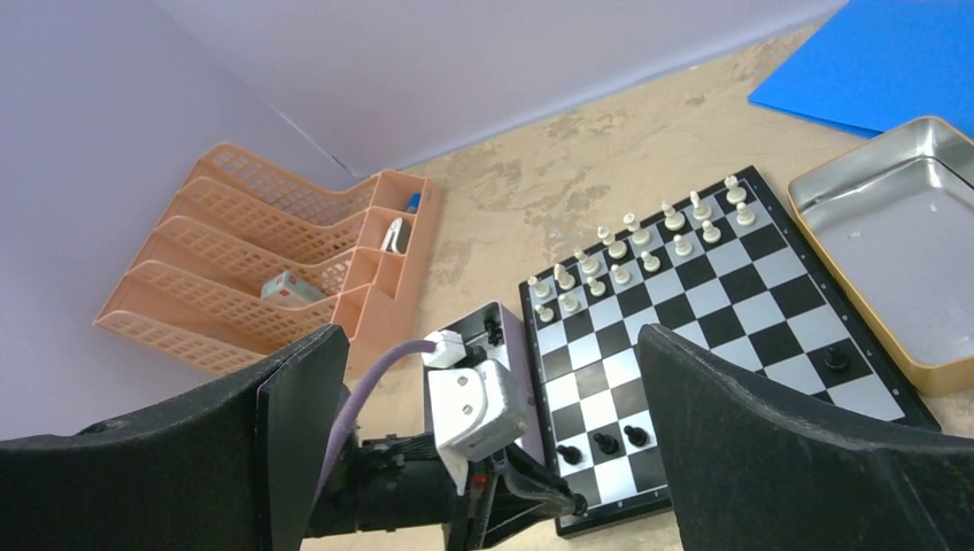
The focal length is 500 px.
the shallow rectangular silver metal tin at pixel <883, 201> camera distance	415 mm
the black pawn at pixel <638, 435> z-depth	413 mm
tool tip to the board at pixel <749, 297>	353 mm
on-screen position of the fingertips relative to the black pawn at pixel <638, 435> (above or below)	above
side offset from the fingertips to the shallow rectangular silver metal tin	328 mm right
